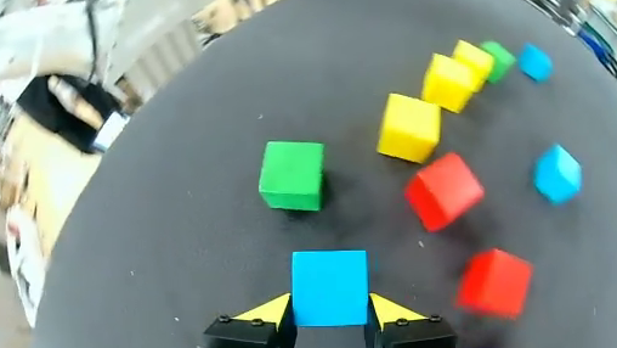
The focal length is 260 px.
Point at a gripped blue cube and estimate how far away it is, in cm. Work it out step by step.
Position in the image: (329, 285)
Endpoints: (292, 288), (367, 288)
Size in pixels = 367 - 292 = 75 px
Actual size ≈ 2.9 cm
Distance from the camera = focal length * actual size / size in pixels = 260 * 2.9 / 75 = 10.1 cm
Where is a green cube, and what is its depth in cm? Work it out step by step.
Position in the image: (292, 167)
Endpoints: (260, 174), (322, 177)
Size in pixels = sqrt((322 - 260)^2 + (177 - 174)^2) = 62 px
Actual size ≈ 3.2 cm
Distance from the camera = focal length * actual size / size in pixels = 260 * 3.2 / 62 = 13.4 cm
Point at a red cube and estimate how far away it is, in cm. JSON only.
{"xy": [443, 189], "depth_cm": 12.7}
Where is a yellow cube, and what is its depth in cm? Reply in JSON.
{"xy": [411, 128], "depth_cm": 13.8}
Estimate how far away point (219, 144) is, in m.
0.166
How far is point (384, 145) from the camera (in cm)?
15.6
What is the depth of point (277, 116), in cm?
17.5
